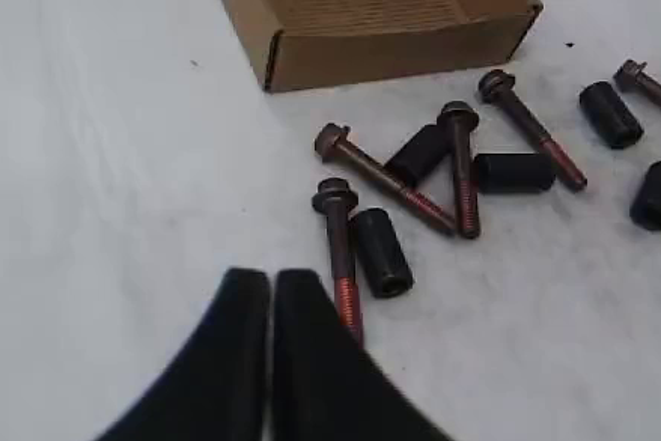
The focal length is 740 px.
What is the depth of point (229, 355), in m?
0.088
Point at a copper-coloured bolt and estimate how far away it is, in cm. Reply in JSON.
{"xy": [458, 118], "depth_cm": 36.1}
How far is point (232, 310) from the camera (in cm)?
9.9
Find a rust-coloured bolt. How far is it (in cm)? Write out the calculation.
Pixel: (497, 92)
Edges: (484, 75), (585, 177)
Apparent size = √((585 - 484)² + (177 - 75)²) = 144 px
Physical size ≈ 7.0 cm
Distance from the camera = focal length · physical size / apparent size = 740 · 7.0 / 144 = 36.0 cm
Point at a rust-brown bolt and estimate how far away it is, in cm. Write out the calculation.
Pixel: (333, 145)
Edges: (320, 131), (439, 232)
Apparent size = √((439 - 320)² + (232 - 131)²) = 156 px
Physical size ≈ 6.9 cm
Distance from the camera = focal length · physical size / apparent size = 740 · 6.9 / 156 = 32.7 cm
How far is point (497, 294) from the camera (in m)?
0.309
